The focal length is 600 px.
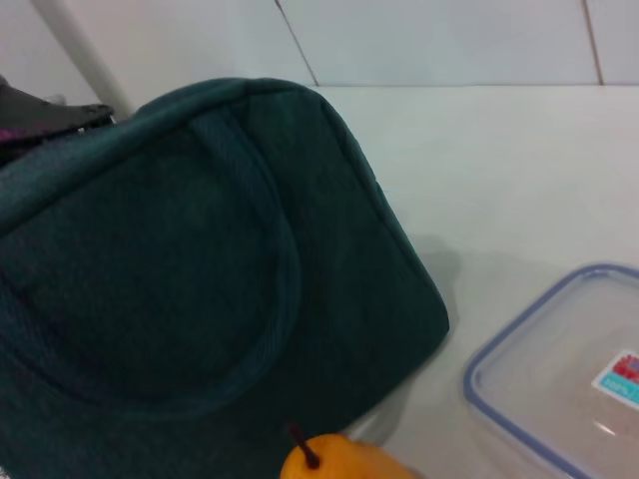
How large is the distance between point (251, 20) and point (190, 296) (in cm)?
53.8

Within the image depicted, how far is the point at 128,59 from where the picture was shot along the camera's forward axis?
1.014 metres

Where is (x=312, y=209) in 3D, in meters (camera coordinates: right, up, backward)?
(-0.007, 0.016, -0.291)

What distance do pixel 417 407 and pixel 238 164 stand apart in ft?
0.565

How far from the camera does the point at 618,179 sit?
42.4cm

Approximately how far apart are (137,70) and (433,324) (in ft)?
2.737

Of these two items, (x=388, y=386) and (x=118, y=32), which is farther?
(x=118, y=32)

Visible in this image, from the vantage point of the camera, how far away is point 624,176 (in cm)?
42.4

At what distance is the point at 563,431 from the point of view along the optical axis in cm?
29.5

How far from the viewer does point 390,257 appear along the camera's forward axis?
0.328m

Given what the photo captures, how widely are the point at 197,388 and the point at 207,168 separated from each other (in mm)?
103

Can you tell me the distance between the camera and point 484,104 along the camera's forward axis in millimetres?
589

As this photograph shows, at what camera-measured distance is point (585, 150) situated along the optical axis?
1.527 ft

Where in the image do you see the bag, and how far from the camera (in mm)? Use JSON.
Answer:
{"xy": [181, 280], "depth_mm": 264}

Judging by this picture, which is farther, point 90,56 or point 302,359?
point 90,56

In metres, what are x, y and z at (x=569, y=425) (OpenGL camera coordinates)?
(0.118, -0.090, -0.297)

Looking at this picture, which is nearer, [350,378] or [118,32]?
[350,378]

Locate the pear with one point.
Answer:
(339,462)

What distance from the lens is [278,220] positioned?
0.282 meters

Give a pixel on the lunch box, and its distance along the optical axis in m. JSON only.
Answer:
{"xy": [569, 390], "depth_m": 0.312}
